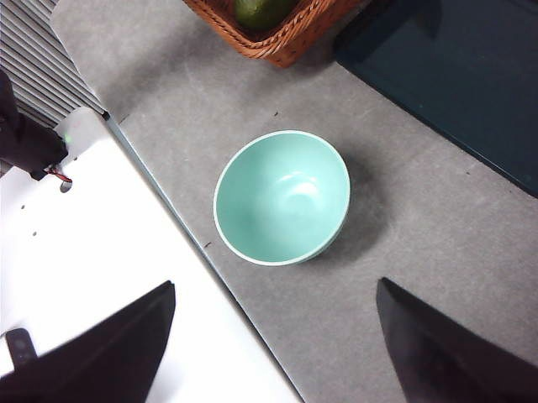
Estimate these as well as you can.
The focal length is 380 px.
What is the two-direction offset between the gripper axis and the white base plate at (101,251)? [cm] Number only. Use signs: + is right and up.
[-20, -14]

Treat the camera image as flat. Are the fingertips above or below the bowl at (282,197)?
below

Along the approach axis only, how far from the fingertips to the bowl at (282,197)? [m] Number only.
0.24

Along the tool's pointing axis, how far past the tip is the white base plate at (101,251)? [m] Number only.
0.28

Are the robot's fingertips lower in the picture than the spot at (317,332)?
no

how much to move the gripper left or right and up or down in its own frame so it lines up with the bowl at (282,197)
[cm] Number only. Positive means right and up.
[1, -6]

